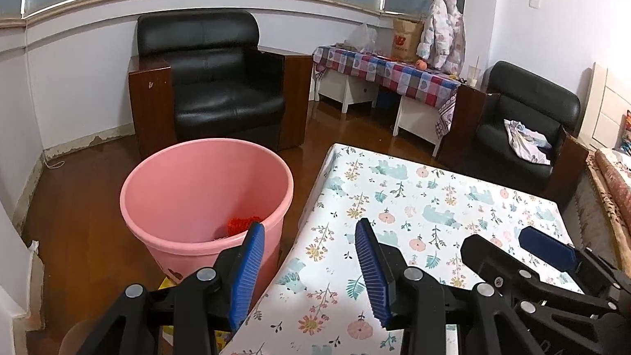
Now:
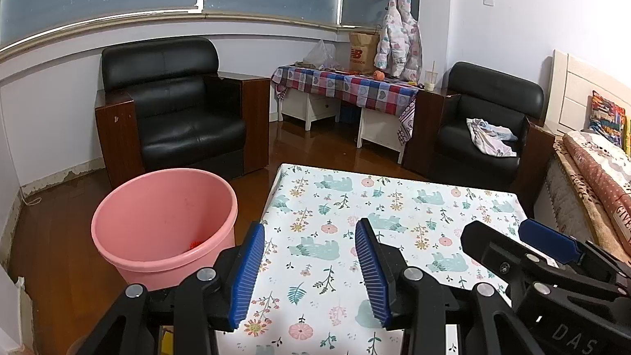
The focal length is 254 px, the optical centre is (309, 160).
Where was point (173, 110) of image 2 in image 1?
[210, 80]
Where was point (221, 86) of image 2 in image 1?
[261, 59]
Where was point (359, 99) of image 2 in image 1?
[400, 87]
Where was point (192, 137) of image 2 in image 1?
[229, 109]
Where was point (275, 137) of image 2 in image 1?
[310, 116]
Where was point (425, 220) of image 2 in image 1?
[477, 218]
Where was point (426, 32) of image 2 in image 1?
[470, 27]
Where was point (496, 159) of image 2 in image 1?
[530, 164]
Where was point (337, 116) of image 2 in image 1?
[374, 101]
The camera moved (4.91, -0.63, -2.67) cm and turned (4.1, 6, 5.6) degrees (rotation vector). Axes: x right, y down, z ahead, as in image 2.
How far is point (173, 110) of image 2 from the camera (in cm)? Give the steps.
Match in image 1: (210, 80)
Lens distortion: too large to triangulate
Estimated depth ≈ 130.1 cm
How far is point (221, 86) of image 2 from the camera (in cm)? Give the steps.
Match in image 1: (261, 59)
Lens distortion: too large to triangulate
Estimated depth ≈ 130.2 cm
